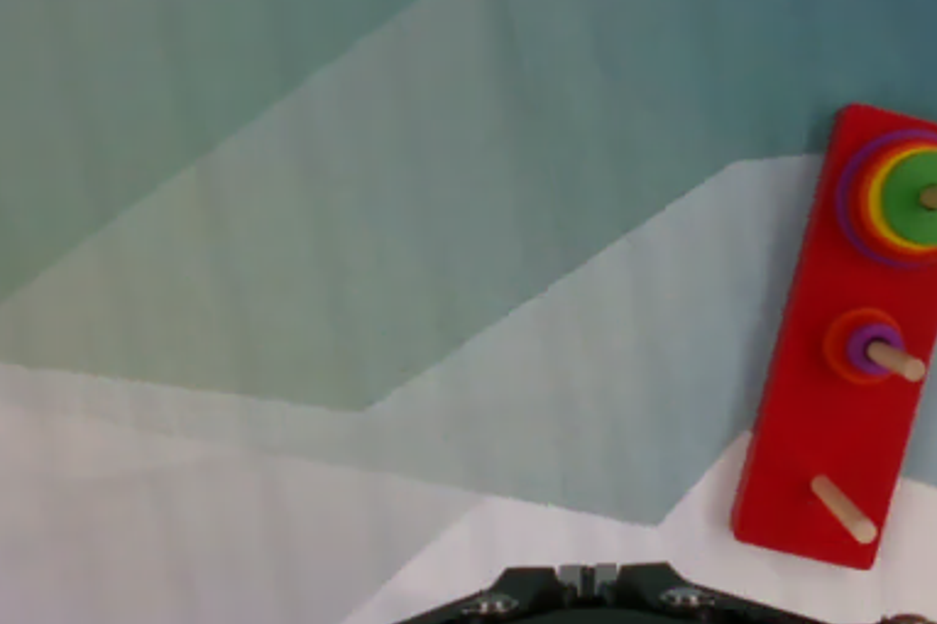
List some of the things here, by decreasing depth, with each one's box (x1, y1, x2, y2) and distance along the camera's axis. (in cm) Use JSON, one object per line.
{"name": "orange ring", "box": [822, 308, 895, 384], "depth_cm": 42.8}
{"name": "purple ring", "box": [844, 323, 905, 377], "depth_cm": 41.4}

